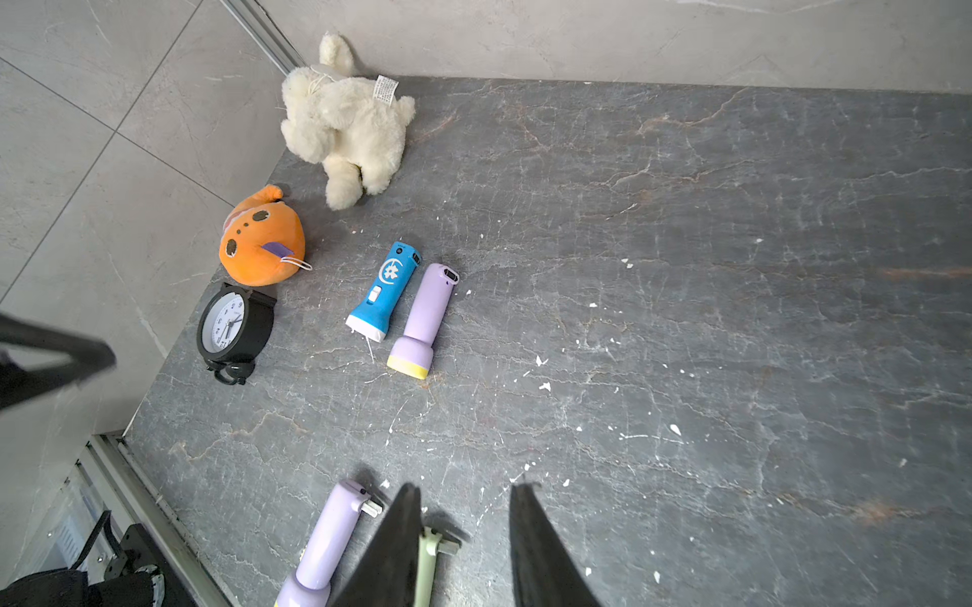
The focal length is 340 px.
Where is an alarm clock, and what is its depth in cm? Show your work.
Pixel: (234, 330)
Edge pixels: (215, 378), (249, 289)
Span in pixels = √((249 - 215)² + (378 - 289)²) = 95 px
True span ≈ 14.5 cm
Depth = focal length · true span / span in pixels = 340 · 14.5 / 95 = 51.9 cm
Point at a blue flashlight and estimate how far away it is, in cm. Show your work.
Pixel: (369, 317)
Edge pixels: (362, 334), (409, 245)
Span in pixels = √((409 - 362)² + (334 - 245)²) = 101 px
True span ≈ 11.3 cm
Depth = focal length · true span / span in pixels = 340 · 11.3 / 101 = 38.0 cm
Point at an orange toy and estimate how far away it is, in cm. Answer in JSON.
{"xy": [261, 245], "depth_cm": 43.9}
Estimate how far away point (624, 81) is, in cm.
41.4
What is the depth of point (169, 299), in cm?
62.6
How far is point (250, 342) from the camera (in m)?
0.478
